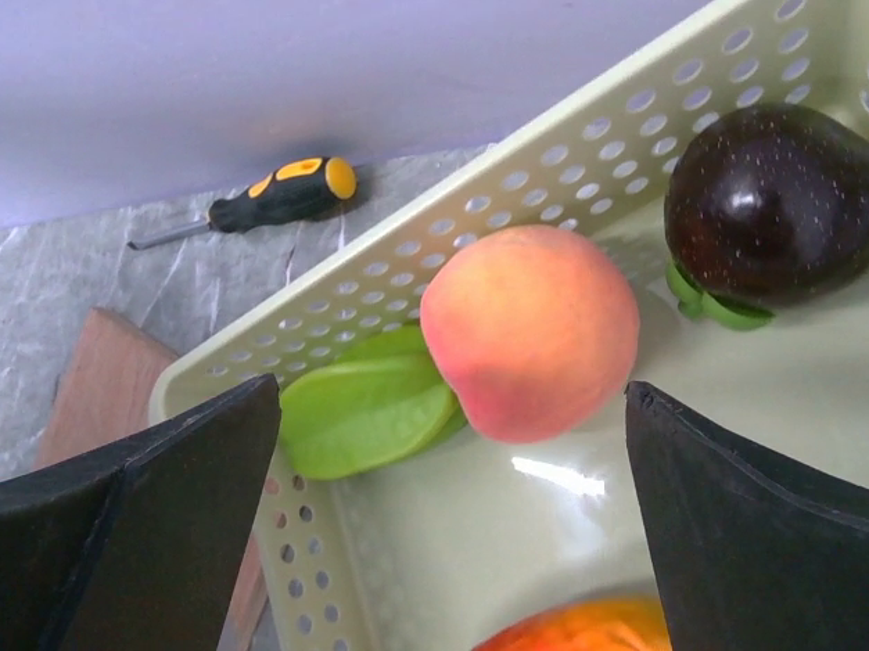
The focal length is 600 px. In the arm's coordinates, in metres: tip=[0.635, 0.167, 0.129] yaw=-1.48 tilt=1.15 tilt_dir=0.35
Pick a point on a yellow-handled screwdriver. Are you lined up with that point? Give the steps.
Yellow-handled screwdriver: pixel (311, 183)
Where the gripper would land if it went straight down: (514, 401)
Offset right in the picture ≈ -0.129 m
Offset up in the picture ≈ 0.115 m
Picture right, in the arm's axes = (cos(yaw), sin(yaw)) = (cos(-1.48), sin(-1.48)) = (0.091, -0.996)
Picture up, in the arm's axes = (-sin(yaw), cos(yaw)) = (0.996, 0.091)
Move = offset right × picture right + offset up × picture up = -0.129 × (0.091, -0.996) + 0.115 × (0.996, 0.091) = (0.103, 0.139) m
Goal = tip + move = (0.635, 0.167) + (0.103, 0.139) = (0.738, 0.306) m
Length of the move = √(0.103² + 0.139²) = 0.173 m
Lined up (within 0.02 m)? 0.173 ≥ 0.02, so no
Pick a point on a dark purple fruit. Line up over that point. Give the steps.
Dark purple fruit: pixel (785, 190)
Where the gripper would land if it went straight down: (514, 401)
Offset right in the picture ≈ 0.078 m
Offset up in the picture ≈ 0.056 m
Picture right, in the arm's axes = (cos(yaw), sin(yaw)) = (cos(-1.48), sin(-1.48)) = (0.091, -0.996)
Picture up, in the arm's axes = (-sin(yaw), cos(yaw)) = (0.996, 0.091)
Move = offset right × picture right + offset up × picture up = 0.078 × (0.091, -0.996) + 0.056 × (0.996, 0.091) = (0.063, -0.073) m
Goal = tip + move = (0.635, 0.167) + (0.063, -0.073) = (0.698, 0.094) m
Length of the move = √(0.063² + (-0.073)²) = 0.096 m
Lined up before moving (within 0.02 m)? 0.096 ≥ 0.02, so no
